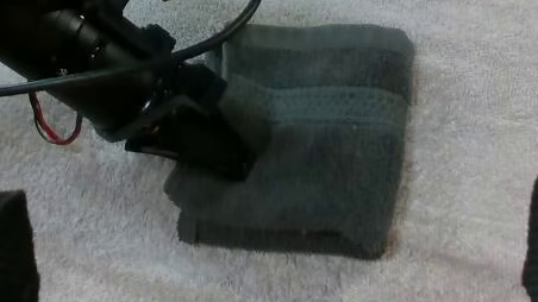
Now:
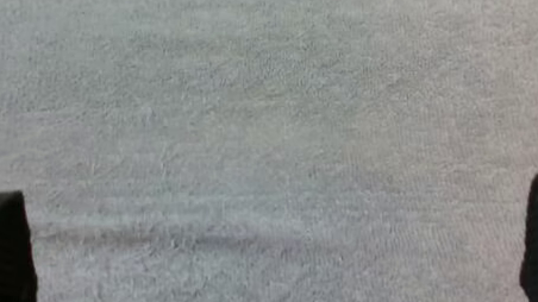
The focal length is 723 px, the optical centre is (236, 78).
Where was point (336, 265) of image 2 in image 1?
out of view
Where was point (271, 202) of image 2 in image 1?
[507, 231]
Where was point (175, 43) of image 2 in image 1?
[420, 38]
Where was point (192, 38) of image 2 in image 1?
[437, 36]
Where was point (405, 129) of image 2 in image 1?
out of view
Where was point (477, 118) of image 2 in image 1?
out of view
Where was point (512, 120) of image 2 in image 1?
out of view
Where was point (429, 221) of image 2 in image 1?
out of view
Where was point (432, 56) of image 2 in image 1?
out of view
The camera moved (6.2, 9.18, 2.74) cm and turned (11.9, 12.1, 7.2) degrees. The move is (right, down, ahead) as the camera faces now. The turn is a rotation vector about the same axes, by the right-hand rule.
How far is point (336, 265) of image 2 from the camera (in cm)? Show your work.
Same point in image 1: out of view, so can't triangulate
Depth ≈ 35.2 cm
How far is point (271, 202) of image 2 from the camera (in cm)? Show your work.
Same point in image 1: (507, 231)
Lens distortion: small
With the camera's turn undone = (507, 231) rotated by (-11.9, -12.1, -7.2) degrees = (381, 356)
Disparity in y = 356 - 202 = 154 px
Pixels from centre = 356 - 78 = 278 px
Depth = (focal length · move down - pixels from centre · move ahead) / disparity = (723 · 9.18 - 278 · 2.74) / 154 = (6637.14 - 761.72) / 154 = 5875.42 / 154 = 38.2 cm
